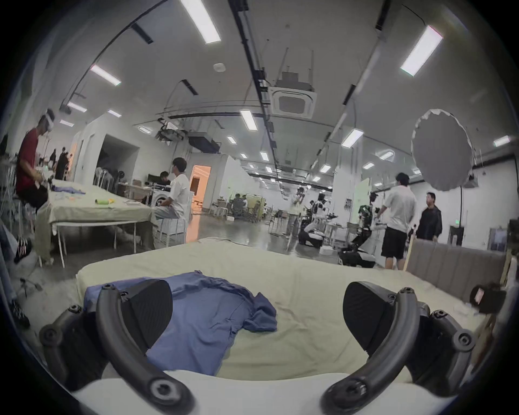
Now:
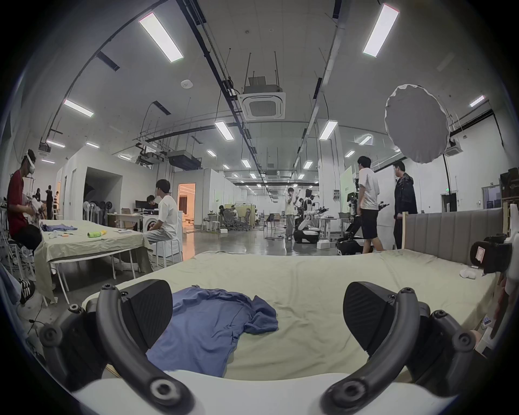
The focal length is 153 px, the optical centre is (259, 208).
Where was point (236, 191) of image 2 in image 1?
[249, 181]
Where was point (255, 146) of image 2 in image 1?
[275, 141]
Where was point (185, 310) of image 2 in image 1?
[185, 296]
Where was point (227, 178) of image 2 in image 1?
[242, 167]
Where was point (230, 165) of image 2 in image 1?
[248, 155]
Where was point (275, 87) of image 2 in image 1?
[307, 86]
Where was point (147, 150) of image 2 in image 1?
[168, 126]
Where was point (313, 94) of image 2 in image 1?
[343, 100]
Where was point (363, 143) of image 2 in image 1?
[384, 158]
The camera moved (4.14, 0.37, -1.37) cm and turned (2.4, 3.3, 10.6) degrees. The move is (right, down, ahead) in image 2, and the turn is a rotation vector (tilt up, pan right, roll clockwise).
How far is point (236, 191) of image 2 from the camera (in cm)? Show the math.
Match in image 1: (249, 181)
Lens distortion: small
Corrected for the turn = (249, 181) rotated by (-2.4, -3.3, -10.6) degrees = (236, 190)
Shift in y = 190 - 191 = -1 px, too small to triangulate
Depth by eye ~ 879.2 cm
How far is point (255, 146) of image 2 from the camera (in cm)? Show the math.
Match in image 1: (275, 141)
Lens distortion: small
Corrected for the turn = (275, 141) rotated by (-2.4, -3.3, -10.6) degrees = (254, 148)
Shift in y = 148 - 146 = 2 px, too small to triangulate
Depth by eye ~ 853.7 cm
